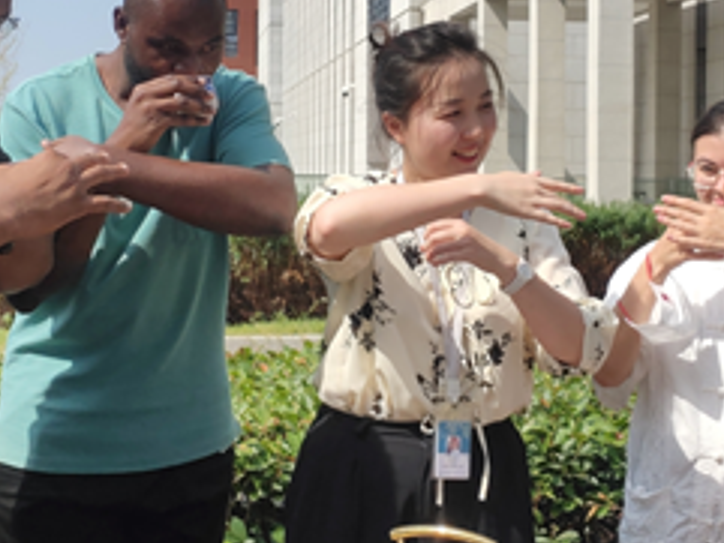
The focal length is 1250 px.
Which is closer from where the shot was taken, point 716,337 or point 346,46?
point 716,337

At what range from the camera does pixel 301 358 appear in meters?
6.11

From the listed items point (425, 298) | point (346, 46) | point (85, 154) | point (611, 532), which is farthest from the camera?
point (346, 46)

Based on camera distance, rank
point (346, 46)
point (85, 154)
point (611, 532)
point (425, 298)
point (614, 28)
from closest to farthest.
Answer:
point (85, 154)
point (425, 298)
point (611, 532)
point (614, 28)
point (346, 46)

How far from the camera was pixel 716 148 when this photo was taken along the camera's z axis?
3.21 m

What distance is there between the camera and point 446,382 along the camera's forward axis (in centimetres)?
283

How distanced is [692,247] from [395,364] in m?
0.71

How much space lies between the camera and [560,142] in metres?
19.4

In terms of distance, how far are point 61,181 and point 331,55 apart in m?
41.8

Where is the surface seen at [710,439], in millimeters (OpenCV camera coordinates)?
(873, 415, 3167)

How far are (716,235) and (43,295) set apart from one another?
4.76ft

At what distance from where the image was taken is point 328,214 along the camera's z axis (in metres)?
2.63

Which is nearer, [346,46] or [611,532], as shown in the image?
[611,532]

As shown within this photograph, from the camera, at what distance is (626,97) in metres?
16.6

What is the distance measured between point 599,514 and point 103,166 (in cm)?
283

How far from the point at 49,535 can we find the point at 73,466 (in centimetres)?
19

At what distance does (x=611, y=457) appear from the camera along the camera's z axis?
4392 millimetres

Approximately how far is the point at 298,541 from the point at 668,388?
103 cm

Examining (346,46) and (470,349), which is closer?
(470,349)

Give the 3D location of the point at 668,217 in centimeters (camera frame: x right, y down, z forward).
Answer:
(69, -12, 279)

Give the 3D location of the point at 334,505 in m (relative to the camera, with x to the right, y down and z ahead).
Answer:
(-0.06, 0.51, 2.85)

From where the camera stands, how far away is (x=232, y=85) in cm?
309

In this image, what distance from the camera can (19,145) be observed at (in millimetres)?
2907
